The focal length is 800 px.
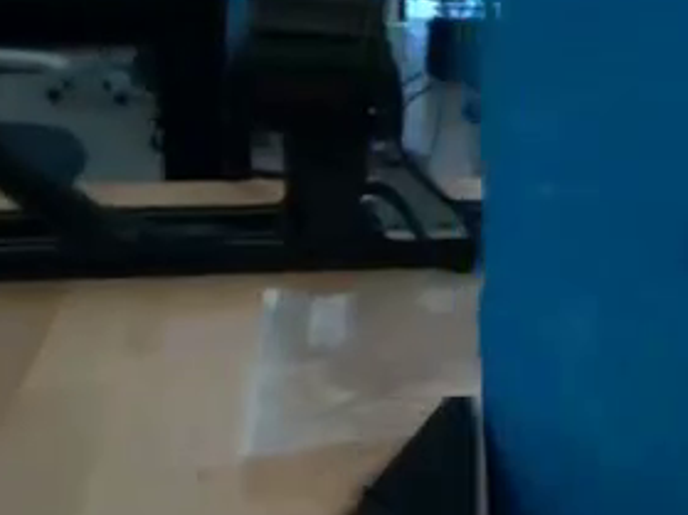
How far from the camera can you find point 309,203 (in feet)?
1.62

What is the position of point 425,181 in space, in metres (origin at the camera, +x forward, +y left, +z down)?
(0.573, -0.059, -0.054)

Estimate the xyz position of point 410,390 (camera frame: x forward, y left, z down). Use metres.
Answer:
(0.378, -0.032, 0.063)

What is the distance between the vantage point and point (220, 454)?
0.34 metres

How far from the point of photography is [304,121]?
1.535 ft

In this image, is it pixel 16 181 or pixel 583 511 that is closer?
pixel 583 511

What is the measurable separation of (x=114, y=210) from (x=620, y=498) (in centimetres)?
48.2

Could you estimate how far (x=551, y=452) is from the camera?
0.241 feet

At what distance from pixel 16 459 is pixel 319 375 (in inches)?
5.36

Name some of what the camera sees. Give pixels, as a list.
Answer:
- bandage (674, 215)
- clear plastic wrapper (329, 378)

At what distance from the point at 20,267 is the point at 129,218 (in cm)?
6.9

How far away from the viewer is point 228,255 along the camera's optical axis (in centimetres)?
50.0

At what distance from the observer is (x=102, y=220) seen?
0.50 meters

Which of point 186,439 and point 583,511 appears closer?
point 583,511

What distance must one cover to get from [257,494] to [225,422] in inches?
2.05

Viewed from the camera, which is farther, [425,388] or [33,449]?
[425,388]

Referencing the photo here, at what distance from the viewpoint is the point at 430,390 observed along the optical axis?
1.238 ft

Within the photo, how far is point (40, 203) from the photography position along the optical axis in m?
0.48
